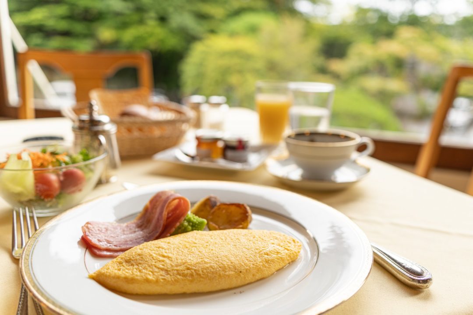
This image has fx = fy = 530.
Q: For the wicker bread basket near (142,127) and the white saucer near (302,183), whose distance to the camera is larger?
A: wicker bread basket
